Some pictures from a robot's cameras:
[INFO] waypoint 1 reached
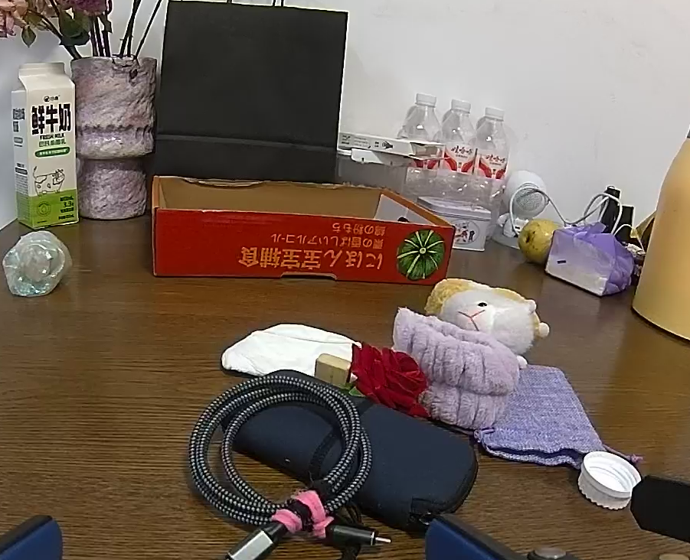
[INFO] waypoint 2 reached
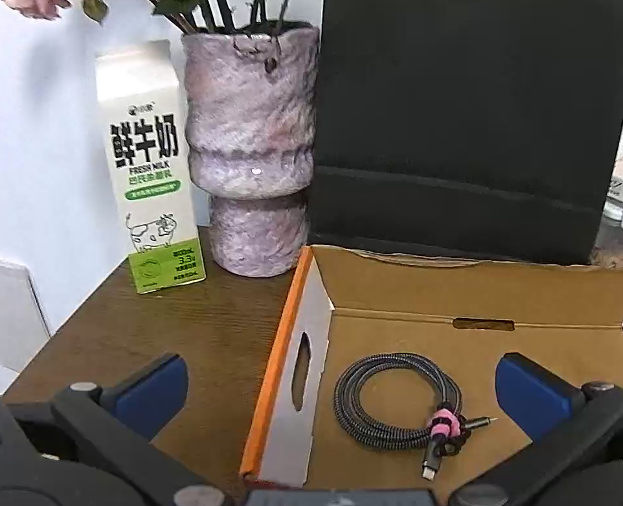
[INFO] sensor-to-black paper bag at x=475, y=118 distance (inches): 14.0
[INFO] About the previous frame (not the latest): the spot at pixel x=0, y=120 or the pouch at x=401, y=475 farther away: spot at pixel x=0, y=120
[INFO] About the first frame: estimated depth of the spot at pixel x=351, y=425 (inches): 11.0
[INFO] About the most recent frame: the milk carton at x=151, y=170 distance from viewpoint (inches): 16.0
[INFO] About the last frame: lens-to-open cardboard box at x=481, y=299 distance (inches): 16.0
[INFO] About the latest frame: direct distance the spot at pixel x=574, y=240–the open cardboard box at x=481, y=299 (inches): 3.9
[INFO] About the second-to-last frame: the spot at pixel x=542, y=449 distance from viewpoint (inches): 13.3
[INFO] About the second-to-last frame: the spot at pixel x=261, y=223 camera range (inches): 22.4
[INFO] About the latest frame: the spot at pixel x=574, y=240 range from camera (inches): 14.8
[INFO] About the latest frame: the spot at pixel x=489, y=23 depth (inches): 12.5
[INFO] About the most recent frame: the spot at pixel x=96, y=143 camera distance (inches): 23.5
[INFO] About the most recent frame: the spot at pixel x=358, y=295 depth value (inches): 16.7
